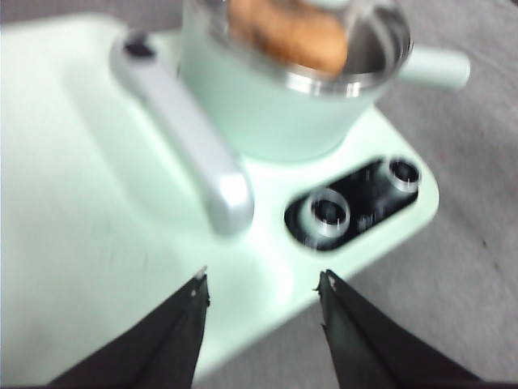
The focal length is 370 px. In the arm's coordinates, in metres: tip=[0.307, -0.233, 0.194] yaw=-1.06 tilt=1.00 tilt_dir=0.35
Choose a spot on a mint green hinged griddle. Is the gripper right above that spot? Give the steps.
Mint green hinged griddle: pixel (107, 230)
Spot straight below the gripper: (231, 342)
Error right in the picture ≈ -0.069 m
Error up in the picture ≈ 0.050 m
Picture right, in the arm's axes = (cos(yaw), sin(yaw)) = (cos(-1.06), sin(-1.06)) = (0.489, -0.872)
Picture up, in the arm's axes = (-sin(yaw), cos(yaw)) = (0.872, 0.489)
Move = error right × picture right + error up × picture up = -0.069 × (0.489, -0.872) + 0.050 × (0.872, 0.489) = (0.010, 0.085) m
Goal = tip + move = (0.307, -0.233) + (0.010, 0.085) = (0.317, -0.148) m
Length of the move = √(0.010² + 0.085²) = 0.086 m
Lined up (within 0.02 m)? 0.086 ≥ 0.02, so no
